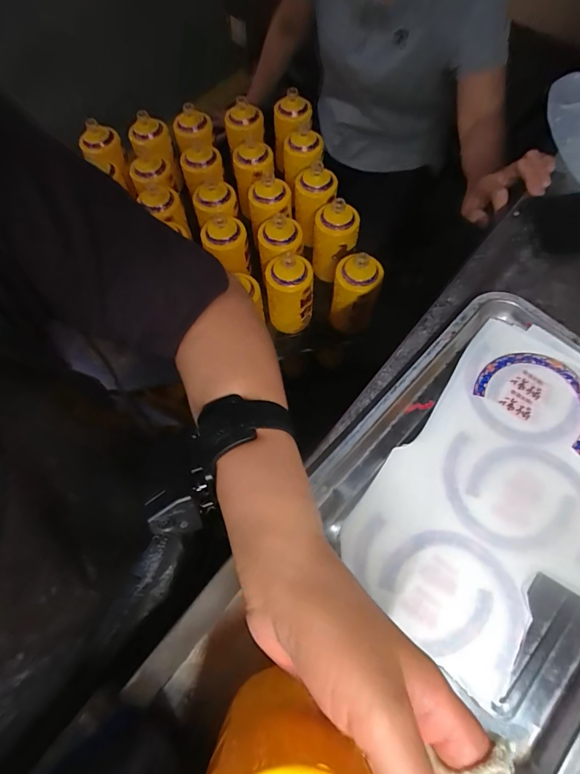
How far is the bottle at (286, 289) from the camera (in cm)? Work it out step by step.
Edges: (289, 253), (289, 335)
Actual size ≈ 16.1 cm
Apparent size = 335 − 253 = 82 px
Focal length ≈ 400 px
Distance = focal length × actual size ÷ apparent size = 400 × 16.1 ÷ 82 = 78.5 cm
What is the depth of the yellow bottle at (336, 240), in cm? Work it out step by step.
Edges: (339, 198), (329, 283)
Actual size ≈ 18.1 cm
Apparent size = √((339 − 329)² + (283 − 198)²) = 86 px
Distance = focal length × actual size ÷ apparent size = 400 × 18.1 ÷ 86 = 84.2 cm
